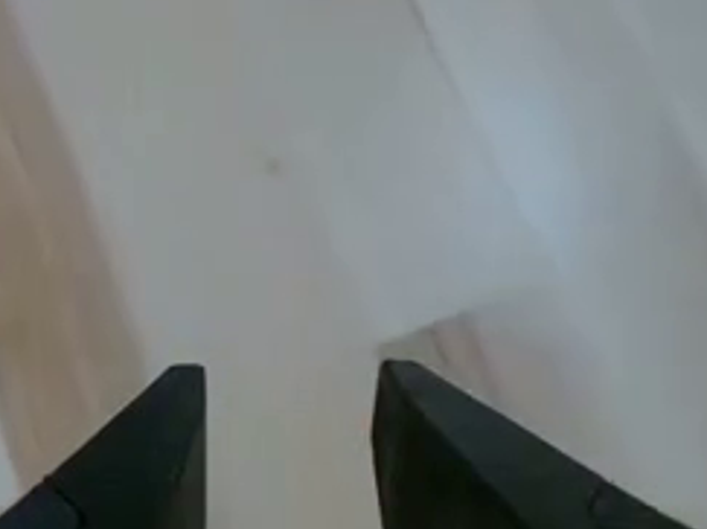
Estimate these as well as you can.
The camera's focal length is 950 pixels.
In camera coordinates, point (242, 85) has a depth of 9.1in.
The range from the camera to point (94, 344) is 8.5in.
The estimated depth of point (397, 47) from the camera is 9.3in.
Point (27, 280) lies at roughly 8.6in from the camera.
Seen from the camera, point (170, 228) lies at a depth of 8.8in.
Along the camera's viewing axis, point (408, 71) is 9.2in out.
The estimated distance from point (242, 85) to point (397, 47) is 1.5in.
